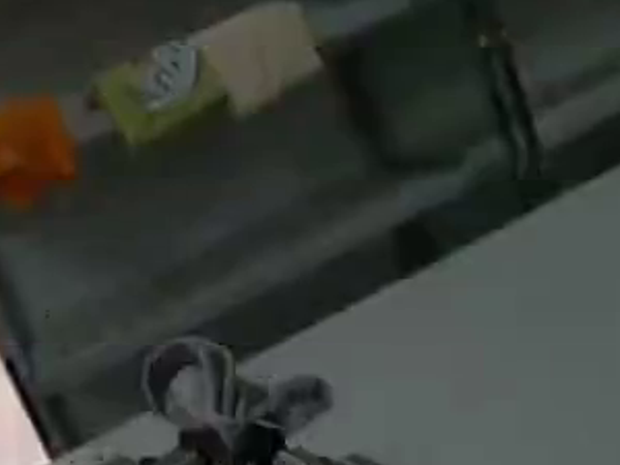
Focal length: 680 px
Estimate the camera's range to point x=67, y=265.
142 cm

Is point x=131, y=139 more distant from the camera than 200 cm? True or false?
false

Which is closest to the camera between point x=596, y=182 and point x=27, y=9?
point x=596, y=182

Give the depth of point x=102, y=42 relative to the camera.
146 cm

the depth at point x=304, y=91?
164 cm

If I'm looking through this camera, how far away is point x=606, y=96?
160 cm

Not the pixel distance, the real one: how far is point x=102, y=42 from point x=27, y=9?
17 cm

